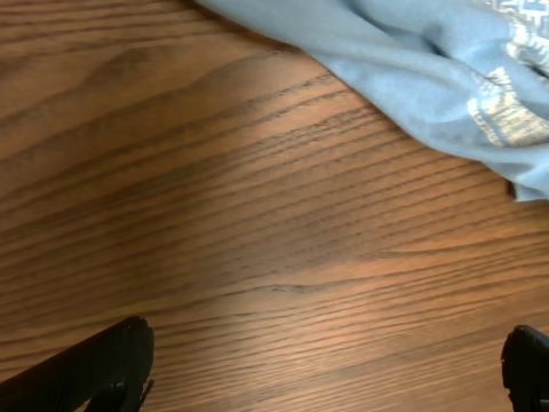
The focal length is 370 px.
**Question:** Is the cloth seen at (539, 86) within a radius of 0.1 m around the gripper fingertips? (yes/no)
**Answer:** no

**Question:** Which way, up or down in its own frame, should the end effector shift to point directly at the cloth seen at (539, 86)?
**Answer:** up

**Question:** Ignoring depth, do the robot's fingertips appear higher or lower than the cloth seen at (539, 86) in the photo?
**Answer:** lower

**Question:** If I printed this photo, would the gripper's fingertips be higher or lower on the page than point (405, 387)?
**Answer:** higher

